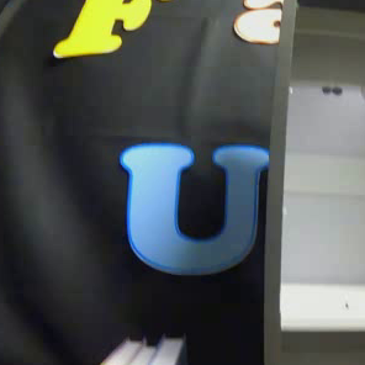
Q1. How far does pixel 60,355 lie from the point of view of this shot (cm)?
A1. 77.8 cm.

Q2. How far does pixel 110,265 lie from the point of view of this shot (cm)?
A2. 80.3 cm.

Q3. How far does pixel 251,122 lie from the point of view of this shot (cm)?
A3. 84.4 cm.

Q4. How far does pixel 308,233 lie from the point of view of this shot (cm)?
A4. 59.5 cm.

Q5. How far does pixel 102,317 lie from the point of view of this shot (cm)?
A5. 78.3 cm.

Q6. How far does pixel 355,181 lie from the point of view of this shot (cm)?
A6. 60.0 cm.

